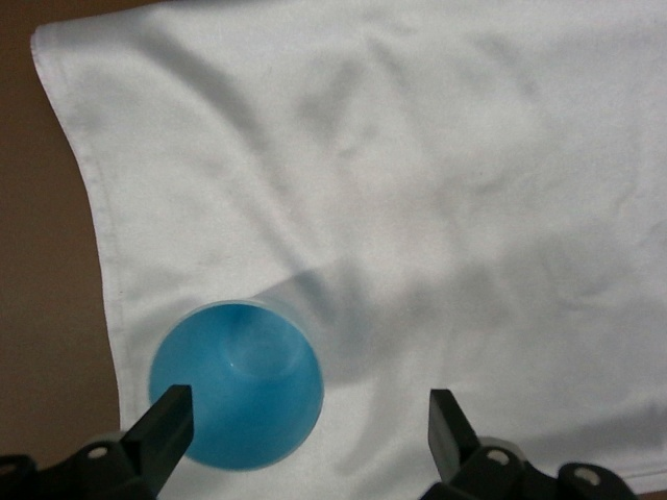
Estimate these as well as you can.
Estimate how far from the lens the blue cup is. Not visible? Then just say 'skip'.
24.6 centimetres
